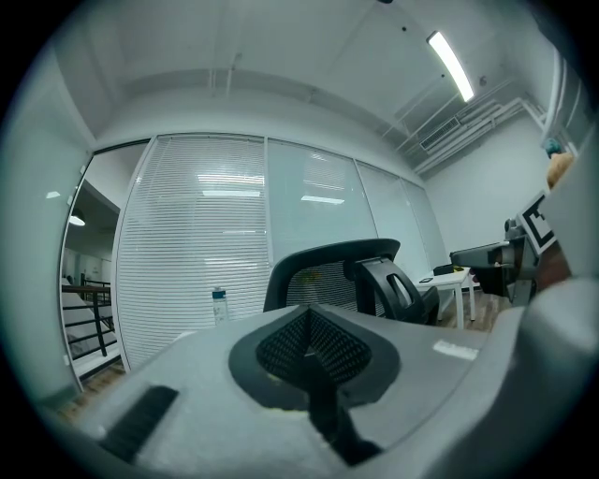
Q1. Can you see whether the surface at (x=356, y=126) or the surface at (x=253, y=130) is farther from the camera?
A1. surface at (x=356, y=126)

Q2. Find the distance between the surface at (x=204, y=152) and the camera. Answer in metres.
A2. 0.92

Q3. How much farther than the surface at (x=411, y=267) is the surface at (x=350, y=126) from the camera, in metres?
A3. 0.39

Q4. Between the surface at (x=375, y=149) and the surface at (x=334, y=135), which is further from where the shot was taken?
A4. surface at (x=375, y=149)

